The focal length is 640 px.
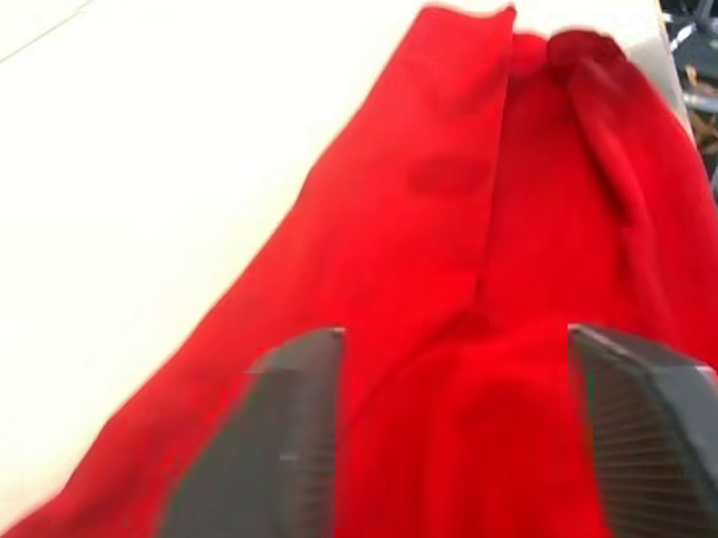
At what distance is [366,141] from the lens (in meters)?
0.303

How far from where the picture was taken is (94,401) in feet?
0.630

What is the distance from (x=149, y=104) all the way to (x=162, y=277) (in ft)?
0.477

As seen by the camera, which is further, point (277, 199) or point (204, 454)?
point (277, 199)

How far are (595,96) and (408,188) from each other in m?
0.136

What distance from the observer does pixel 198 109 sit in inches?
13.38

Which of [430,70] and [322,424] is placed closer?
[322,424]

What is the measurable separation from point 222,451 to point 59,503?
11.5 cm

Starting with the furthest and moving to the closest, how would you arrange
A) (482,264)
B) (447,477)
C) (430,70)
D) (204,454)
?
(430,70) → (482,264) → (447,477) → (204,454)

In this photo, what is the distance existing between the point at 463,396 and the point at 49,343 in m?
0.135

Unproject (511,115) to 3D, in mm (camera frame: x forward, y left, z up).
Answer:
(331, -80, 80)

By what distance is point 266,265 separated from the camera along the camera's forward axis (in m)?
0.230

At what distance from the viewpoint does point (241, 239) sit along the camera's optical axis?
0.828ft

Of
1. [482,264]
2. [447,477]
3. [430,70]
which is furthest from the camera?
[430,70]

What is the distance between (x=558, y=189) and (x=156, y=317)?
6.94 inches

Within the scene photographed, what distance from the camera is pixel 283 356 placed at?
0.083 m

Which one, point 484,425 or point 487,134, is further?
point 487,134

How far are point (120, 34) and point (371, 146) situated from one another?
8.51 inches

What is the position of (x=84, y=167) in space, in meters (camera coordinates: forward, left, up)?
(0.294, 0.124, 0.046)

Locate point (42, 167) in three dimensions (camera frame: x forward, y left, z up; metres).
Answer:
(0.293, 0.143, 0.046)

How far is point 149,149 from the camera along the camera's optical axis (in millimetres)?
306

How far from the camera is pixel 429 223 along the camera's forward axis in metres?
0.251

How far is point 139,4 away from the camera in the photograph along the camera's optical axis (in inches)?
18.05
